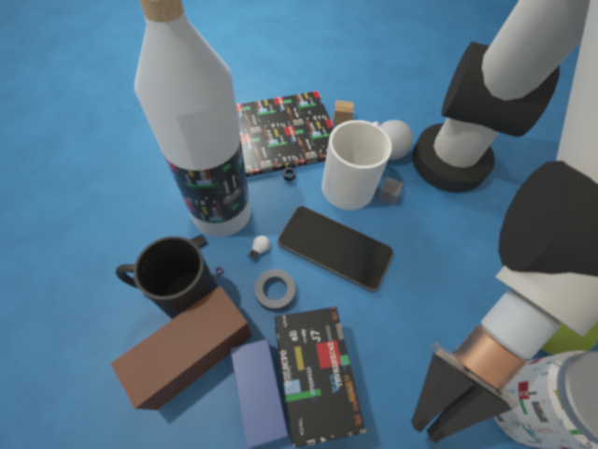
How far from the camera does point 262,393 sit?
378mm

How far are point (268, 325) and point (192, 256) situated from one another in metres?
0.130

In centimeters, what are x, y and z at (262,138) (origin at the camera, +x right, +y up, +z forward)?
(-6.1, 14.2, 58.3)

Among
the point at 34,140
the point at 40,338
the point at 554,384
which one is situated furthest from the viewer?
the point at 34,140

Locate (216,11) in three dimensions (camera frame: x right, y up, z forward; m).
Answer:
(-0.182, 0.468, 0.773)

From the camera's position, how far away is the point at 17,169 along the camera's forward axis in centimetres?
54.8

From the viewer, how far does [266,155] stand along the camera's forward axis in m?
0.567

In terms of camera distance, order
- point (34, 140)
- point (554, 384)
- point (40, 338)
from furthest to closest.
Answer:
point (34, 140)
point (40, 338)
point (554, 384)

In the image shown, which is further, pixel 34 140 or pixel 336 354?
pixel 34 140

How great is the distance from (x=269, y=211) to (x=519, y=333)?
1.149ft

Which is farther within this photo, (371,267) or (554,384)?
(371,267)

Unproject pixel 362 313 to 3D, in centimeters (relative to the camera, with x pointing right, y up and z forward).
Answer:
(8.3, -11.7, 46.1)

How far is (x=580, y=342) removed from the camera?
0.394m

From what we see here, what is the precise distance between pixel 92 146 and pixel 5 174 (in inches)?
5.16

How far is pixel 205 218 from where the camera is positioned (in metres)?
0.461

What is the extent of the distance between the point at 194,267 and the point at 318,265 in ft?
0.541

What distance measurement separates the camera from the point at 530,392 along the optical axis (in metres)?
0.343

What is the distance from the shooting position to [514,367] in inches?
11.20

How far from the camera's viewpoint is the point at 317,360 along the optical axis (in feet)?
1.184

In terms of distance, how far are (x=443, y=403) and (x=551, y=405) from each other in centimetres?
10.3

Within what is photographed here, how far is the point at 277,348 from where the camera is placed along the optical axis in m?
0.435

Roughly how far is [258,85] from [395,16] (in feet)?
1.258

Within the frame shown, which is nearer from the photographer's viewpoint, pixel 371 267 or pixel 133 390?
pixel 133 390
